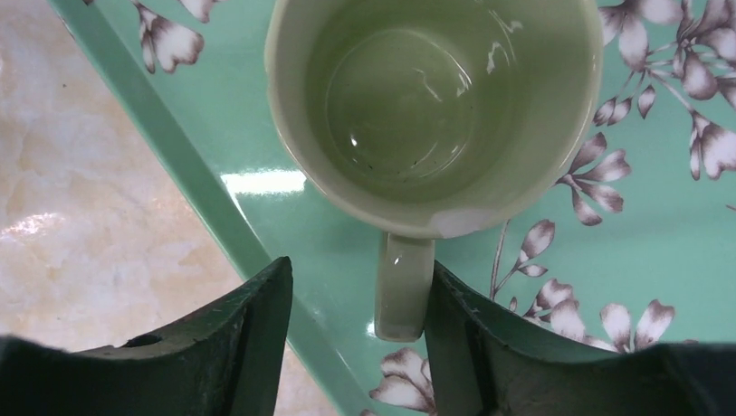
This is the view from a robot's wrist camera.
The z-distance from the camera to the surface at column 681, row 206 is 197 millimeters.
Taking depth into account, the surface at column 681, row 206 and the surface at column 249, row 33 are 229 millimeters apart.
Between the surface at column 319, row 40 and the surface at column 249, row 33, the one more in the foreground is the surface at column 319, row 40.
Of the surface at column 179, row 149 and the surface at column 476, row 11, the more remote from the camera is the surface at column 179, row 149.
